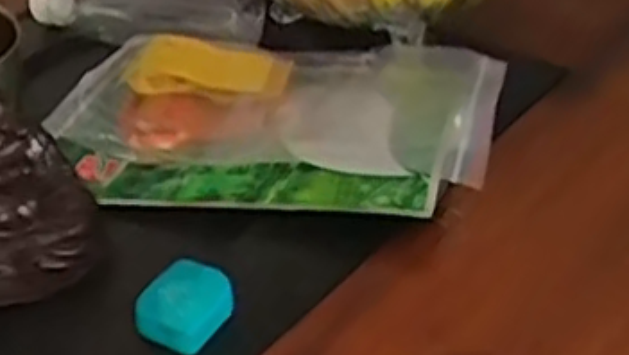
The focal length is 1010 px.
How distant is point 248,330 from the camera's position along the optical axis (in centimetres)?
50.4

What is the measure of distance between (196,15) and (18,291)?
0.266 m

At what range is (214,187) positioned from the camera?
22.96 inches

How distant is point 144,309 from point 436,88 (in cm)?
26.4

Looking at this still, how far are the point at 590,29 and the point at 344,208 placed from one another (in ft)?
1.303

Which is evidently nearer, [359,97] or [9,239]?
[9,239]

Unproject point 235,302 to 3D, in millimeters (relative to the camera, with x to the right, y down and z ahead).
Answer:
(-40, 63, 513)

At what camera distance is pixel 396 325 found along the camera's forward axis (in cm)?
49.3

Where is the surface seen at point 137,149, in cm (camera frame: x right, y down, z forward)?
(-10.8, -1.7, 61.2)

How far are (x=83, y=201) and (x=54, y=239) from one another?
0.094 feet

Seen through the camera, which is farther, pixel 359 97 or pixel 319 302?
pixel 359 97

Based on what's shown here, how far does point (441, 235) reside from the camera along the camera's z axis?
21.49 inches

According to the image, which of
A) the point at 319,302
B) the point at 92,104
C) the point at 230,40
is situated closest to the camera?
the point at 319,302

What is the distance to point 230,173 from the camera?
0.587 metres

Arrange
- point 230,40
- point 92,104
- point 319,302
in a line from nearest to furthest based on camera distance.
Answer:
1. point 319,302
2. point 92,104
3. point 230,40

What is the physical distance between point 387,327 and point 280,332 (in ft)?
0.181

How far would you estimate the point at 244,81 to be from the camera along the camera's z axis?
66.8 centimetres

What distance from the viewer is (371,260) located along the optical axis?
1.771 ft

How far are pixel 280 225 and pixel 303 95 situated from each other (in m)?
0.145

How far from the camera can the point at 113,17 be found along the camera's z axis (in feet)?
2.473

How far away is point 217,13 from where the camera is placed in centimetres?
71.3

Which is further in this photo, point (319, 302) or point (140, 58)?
point (140, 58)

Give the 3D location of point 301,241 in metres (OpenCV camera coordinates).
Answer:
(-0.007, 0.034, 0.547)
